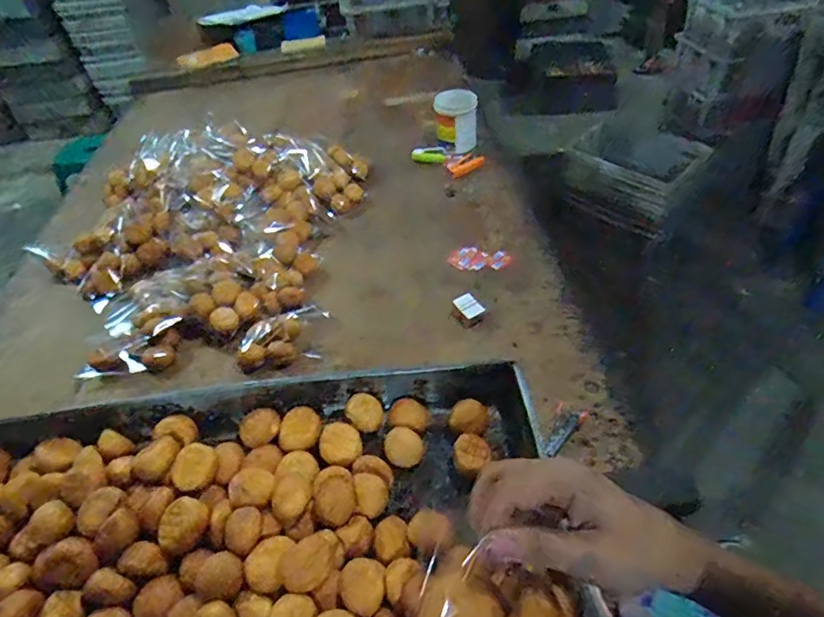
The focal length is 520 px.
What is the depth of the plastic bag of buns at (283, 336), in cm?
93.6
